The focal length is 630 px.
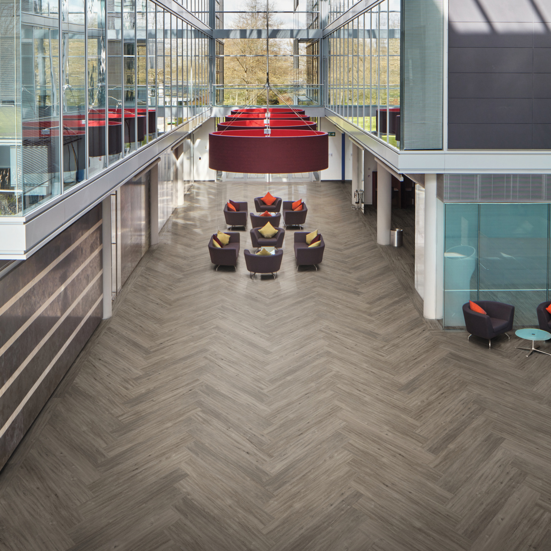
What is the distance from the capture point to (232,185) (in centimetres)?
2731

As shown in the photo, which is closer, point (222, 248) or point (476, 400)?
point (476, 400)

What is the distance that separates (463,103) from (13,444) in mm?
8633

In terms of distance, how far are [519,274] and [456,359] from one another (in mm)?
2426

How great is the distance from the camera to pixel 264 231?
17000 millimetres

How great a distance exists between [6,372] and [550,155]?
9.17m

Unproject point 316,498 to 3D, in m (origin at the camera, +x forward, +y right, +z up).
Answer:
(6.91, 0.45, -2.46)

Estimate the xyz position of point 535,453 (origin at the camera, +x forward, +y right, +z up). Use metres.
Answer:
(7.65, 3.17, -2.17)

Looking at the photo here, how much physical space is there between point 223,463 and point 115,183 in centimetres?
418

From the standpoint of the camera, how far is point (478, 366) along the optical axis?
33.2 feet

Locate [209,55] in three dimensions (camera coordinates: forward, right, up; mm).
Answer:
(26281, -2760, 9220)

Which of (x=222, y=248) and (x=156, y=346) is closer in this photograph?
(x=156, y=346)

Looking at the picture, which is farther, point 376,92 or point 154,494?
point 376,92

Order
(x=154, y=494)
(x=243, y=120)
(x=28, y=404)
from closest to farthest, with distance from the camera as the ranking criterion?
(x=154, y=494) < (x=28, y=404) < (x=243, y=120)

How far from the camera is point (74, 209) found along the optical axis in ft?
22.3

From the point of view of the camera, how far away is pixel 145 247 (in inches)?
658

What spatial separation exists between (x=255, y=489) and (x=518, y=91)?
25.8 ft

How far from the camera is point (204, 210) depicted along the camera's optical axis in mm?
22359

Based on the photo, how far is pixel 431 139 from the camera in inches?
422

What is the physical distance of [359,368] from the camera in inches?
395

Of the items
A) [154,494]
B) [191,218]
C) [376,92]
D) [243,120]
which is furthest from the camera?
[191,218]

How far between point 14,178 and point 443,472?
220 inches

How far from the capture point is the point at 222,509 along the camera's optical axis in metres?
6.73
